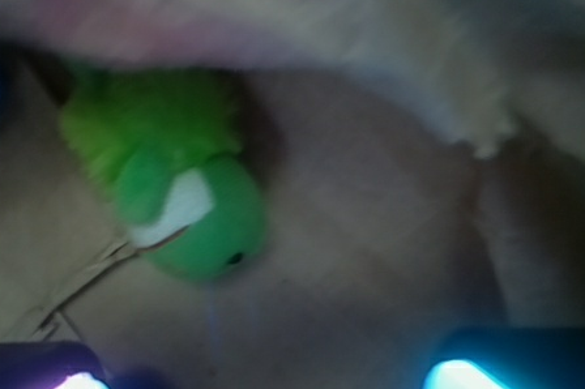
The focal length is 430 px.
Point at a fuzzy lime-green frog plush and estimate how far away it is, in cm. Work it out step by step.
Location: (152, 133)
Endpoints: (134, 74), (196, 280)
Size in pixels = √((196 - 134)² + (280 - 74)²) = 215 px
Actual size ≈ 4.9 cm
Distance from the camera = focal length × actual size / size in pixels = 430 × 4.9 / 215 = 9.8 cm
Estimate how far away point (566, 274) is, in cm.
12.0
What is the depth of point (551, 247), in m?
0.120
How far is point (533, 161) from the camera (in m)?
0.119
